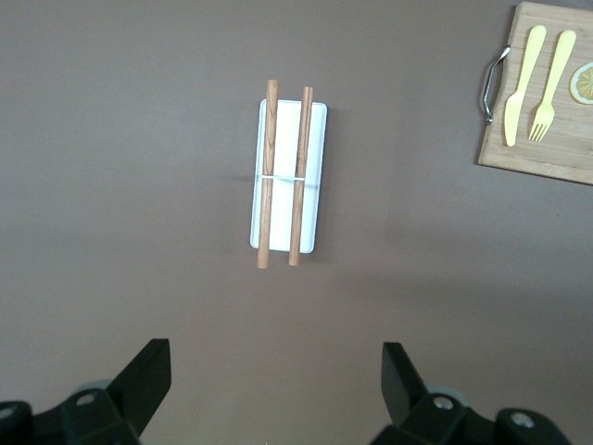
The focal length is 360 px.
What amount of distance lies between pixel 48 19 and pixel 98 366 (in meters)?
0.592

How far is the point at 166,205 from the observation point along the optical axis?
602mm

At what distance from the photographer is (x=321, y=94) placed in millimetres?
567

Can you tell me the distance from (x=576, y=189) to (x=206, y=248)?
608mm

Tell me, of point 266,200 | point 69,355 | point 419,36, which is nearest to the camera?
point 266,200

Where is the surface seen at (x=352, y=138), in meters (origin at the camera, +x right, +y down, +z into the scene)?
(0.085, -0.140, 0.574)

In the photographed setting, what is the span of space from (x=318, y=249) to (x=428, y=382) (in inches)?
11.87

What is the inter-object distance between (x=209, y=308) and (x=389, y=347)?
52.2cm

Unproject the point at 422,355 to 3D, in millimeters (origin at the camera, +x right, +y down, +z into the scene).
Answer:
(212, 221, 613)

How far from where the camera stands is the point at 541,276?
1.923ft

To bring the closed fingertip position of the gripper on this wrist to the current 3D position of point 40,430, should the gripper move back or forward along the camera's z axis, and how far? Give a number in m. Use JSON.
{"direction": "back", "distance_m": 0.063}

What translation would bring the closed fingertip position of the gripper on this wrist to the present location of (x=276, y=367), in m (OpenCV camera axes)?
(-0.030, 0.186, 0.465)

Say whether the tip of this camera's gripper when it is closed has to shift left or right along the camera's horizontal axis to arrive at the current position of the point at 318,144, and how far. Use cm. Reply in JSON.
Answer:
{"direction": "right", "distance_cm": 4.0}

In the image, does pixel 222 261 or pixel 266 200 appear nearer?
pixel 266 200

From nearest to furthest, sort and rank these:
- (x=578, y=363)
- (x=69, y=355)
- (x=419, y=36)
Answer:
(x=419, y=36), (x=578, y=363), (x=69, y=355)

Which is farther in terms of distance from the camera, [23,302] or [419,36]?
[23,302]

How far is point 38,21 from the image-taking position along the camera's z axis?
22.55 inches

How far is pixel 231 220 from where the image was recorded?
1.969ft

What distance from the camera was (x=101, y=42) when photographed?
572 mm

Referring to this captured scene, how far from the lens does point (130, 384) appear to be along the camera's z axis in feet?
0.385

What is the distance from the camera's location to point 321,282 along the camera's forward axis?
606 mm

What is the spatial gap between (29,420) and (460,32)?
652mm

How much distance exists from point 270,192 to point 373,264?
0.782 feet

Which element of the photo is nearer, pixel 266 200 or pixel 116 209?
pixel 266 200

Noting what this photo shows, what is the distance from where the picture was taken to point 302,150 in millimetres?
478

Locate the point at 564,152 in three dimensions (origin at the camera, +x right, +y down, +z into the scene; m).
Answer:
(0.411, -0.115, 0.551)

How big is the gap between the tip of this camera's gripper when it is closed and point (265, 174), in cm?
32.1
